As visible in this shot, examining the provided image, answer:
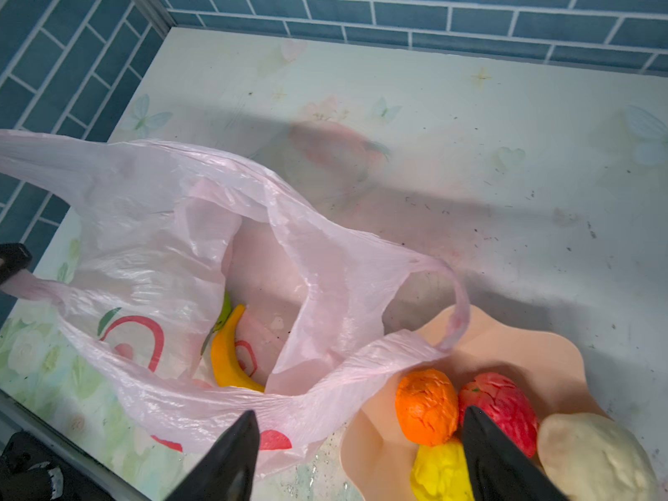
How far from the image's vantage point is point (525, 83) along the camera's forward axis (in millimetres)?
398

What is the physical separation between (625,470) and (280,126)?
1.853ft

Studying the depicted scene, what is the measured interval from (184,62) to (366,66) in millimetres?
404

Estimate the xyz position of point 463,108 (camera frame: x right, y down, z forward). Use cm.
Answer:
(19.7, -20.0, 41.6)

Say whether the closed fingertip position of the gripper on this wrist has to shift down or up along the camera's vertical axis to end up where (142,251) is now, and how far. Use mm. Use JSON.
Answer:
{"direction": "up", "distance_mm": 52}

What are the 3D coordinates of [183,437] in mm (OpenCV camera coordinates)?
(-121, 142, 235)

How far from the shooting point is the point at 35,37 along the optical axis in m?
0.51

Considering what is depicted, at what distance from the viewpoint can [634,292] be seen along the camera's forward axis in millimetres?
288

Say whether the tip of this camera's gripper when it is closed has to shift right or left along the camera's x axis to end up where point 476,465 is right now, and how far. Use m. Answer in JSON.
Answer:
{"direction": "right", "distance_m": 0.036}

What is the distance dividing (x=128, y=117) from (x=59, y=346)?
42.7 cm

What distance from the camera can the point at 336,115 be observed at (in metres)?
0.48

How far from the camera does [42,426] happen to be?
44.7 centimetres

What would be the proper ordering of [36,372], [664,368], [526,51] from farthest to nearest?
[36,372] > [526,51] > [664,368]

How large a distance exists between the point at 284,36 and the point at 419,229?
18.64 inches

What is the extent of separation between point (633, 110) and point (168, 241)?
0.59 meters

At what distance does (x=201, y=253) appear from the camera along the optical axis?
12.84 inches

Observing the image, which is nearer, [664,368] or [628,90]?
[664,368]

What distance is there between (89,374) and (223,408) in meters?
0.38

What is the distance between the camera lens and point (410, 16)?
1.532 feet

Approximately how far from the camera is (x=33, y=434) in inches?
17.17

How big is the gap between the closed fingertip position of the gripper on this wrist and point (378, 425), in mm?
248

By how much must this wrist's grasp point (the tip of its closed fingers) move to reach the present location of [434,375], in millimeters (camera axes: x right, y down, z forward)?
(93, 62, 174)

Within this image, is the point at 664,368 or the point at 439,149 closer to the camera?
the point at 664,368

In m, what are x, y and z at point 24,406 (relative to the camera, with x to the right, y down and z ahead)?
(-0.484, 0.230, 0.476)

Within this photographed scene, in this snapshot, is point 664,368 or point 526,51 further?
point 526,51

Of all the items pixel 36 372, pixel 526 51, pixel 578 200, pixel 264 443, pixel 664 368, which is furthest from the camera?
pixel 36 372

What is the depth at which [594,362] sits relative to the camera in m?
0.28
